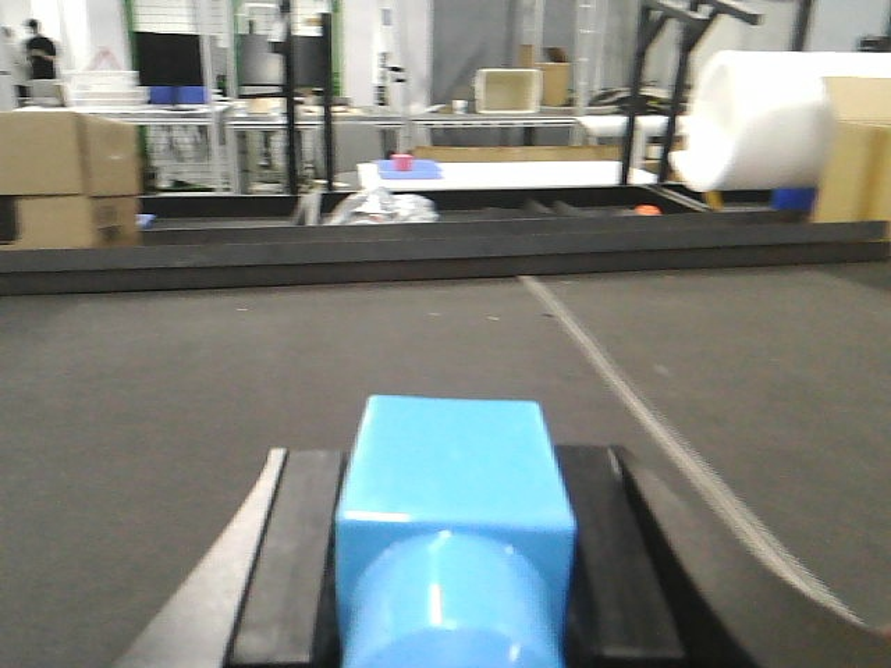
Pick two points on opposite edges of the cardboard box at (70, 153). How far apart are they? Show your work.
Actual span: about 12.7 cm
Edge pixels: (70, 112), (70, 194)
Apparent span = 194 - 112 = 82 px
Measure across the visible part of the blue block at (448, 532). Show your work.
Actual span: about 2.9 cm
Edge pixels: (336, 532), (574, 532)
Apparent span = 574 - 336 = 238 px
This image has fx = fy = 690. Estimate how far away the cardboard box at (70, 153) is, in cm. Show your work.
Depth = focal length * actual span / apparent span = 690 * 12.7 / 82 = 106.9 cm
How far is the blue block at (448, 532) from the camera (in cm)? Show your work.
Depth = focal length * actual span / apparent span = 690 * 2.9 / 238 = 8.4 cm
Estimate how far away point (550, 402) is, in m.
0.78
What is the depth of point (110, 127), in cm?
116.2
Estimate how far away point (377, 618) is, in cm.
7.4
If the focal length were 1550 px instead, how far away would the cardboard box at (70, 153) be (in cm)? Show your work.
Depth = focal length * actual span / apparent span = 1550 * 12.7 / 82 = 240.1 cm
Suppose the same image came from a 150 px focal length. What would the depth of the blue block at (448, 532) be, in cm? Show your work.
Depth = focal length * actual span / apparent span = 150 * 2.9 / 238 = 1.8 cm
